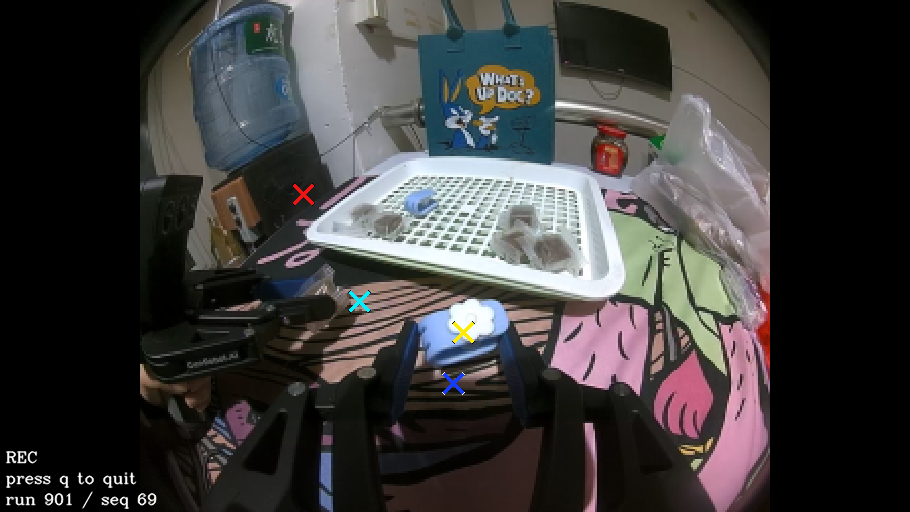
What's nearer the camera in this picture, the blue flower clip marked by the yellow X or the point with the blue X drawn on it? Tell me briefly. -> The blue flower clip marked by the yellow X is nearer the lens.
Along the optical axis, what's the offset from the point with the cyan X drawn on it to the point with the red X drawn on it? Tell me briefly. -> Estimated 25.9 cm.
